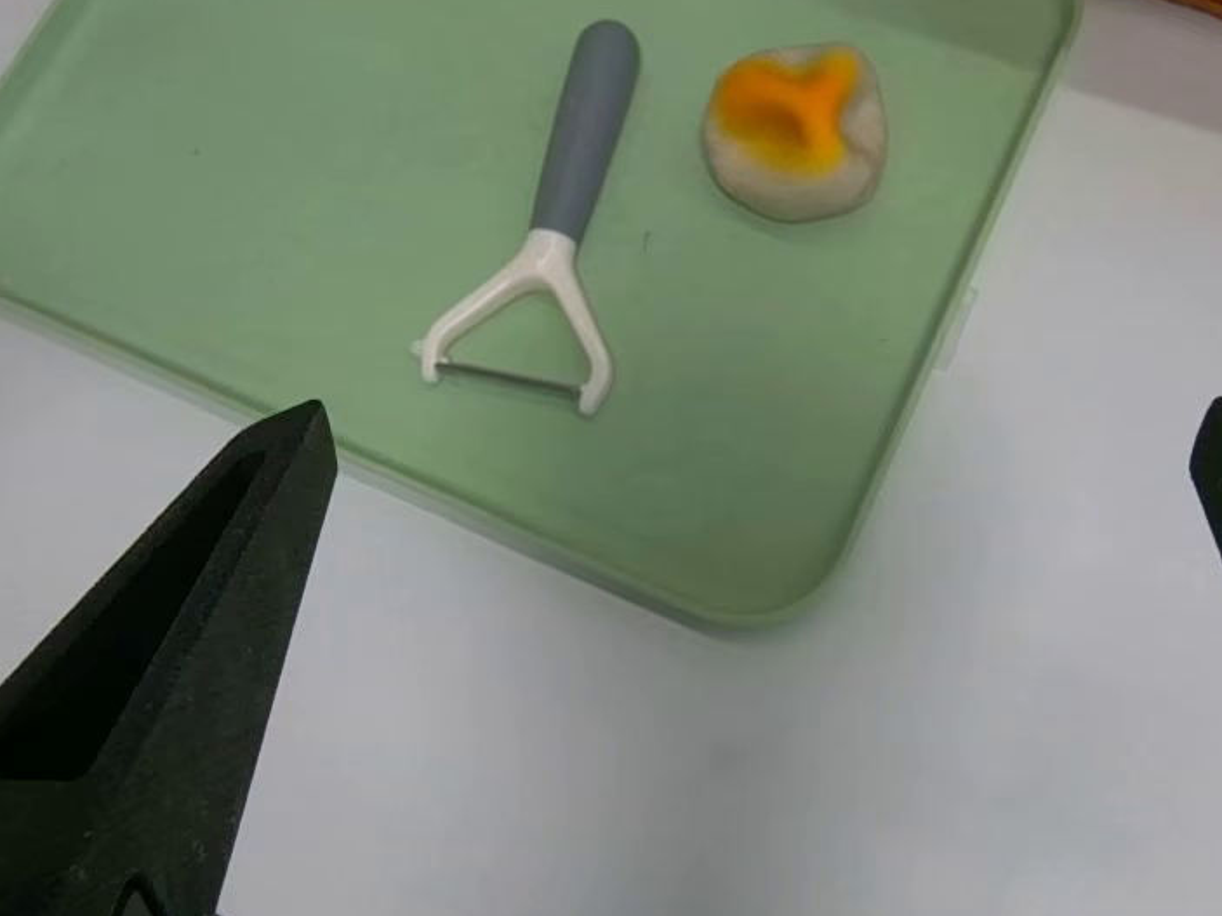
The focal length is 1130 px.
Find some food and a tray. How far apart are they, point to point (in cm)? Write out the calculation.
Food: pixel (796, 106), depth ~ 34.9 cm
Tray: pixel (232, 188), depth ~ 42.7 cm
Gap across the image ~ 20.5 cm
Depth gap = 42.7 - 34.9 = 7.8 cm
Straight-line distance = sqrt(gap across the image**2 + depth gap**2) = sqrt(20.5**2 + 7.8**2) = 21.9 cm
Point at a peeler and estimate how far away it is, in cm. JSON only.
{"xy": [604, 66], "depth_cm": 39.3}
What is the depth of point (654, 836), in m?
0.334
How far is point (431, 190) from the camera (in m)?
0.413
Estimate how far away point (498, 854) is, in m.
0.339
